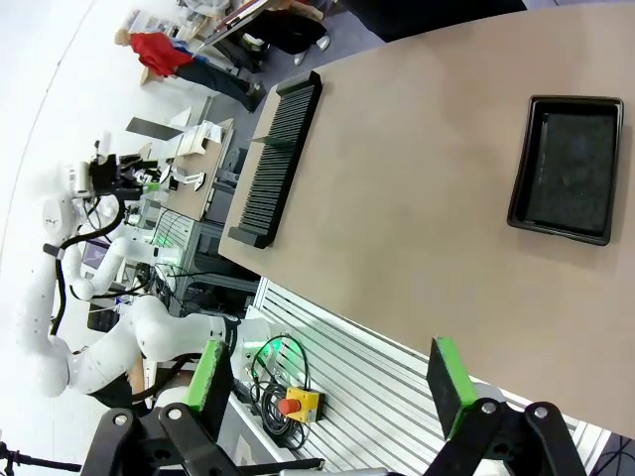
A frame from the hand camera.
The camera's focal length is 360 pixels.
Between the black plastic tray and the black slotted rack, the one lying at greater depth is the black slotted rack.
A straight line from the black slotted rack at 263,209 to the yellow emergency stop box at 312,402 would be 19.4 inches long.
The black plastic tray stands 1.0 inches high.
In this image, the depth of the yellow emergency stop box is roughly 31.1 inches.
